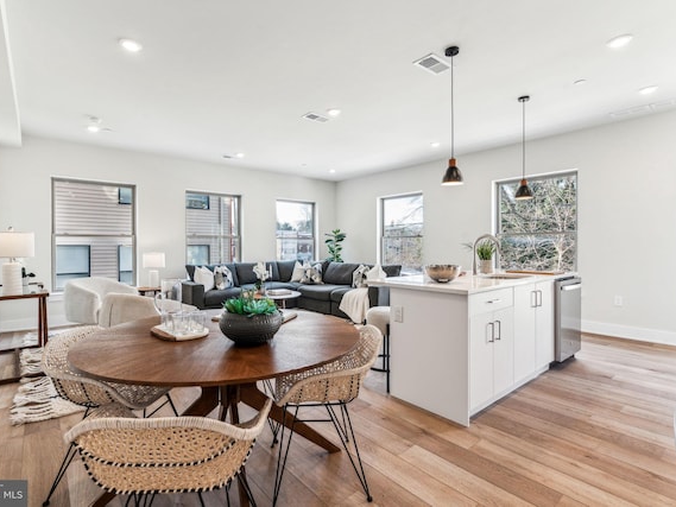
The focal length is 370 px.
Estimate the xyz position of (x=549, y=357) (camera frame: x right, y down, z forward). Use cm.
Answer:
(189, 94, 342)

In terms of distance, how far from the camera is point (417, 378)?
2648 millimetres

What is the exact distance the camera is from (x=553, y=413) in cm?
260

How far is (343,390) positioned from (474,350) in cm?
110

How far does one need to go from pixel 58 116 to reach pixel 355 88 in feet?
10.9

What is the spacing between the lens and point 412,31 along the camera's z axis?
2.57 meters

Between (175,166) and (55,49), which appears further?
(175,166)

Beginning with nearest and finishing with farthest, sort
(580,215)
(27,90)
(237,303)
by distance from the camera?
1. (237,303)
2. (27,90)
3. (580,215)

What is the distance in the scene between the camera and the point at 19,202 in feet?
15.6

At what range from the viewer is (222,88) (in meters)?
3.40

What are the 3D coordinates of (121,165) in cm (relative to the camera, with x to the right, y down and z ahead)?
(-324, -131, 550)

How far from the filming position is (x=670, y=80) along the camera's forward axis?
3.44 meters

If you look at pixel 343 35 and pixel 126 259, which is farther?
pixel 126 259

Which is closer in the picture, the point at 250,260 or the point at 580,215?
the point at 580,215

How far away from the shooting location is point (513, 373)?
2905 mm

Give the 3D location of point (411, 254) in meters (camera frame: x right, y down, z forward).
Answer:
(1.35, 0.02, 6.97)

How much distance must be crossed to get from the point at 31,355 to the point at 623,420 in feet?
16.7

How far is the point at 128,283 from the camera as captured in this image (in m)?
5.72

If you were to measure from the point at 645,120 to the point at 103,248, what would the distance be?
726 cm

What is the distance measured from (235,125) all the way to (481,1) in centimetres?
298

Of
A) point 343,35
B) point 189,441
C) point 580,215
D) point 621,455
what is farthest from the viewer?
point 580,215

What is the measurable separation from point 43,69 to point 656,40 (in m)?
4.68

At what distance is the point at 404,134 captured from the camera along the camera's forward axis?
4.94m
